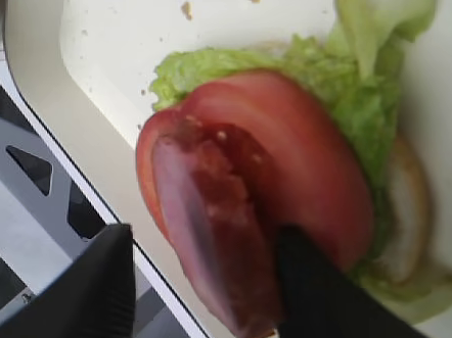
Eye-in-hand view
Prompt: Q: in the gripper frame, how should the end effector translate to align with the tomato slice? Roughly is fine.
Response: 2 cm right and 3 cm up to line up with the tomato slice.

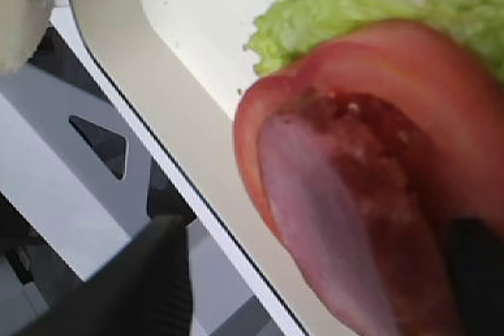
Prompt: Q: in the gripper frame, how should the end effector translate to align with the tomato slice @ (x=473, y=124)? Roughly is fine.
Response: 3 cm right and 3 cm up to line up with the tomato slice @ (x=473, y=124).

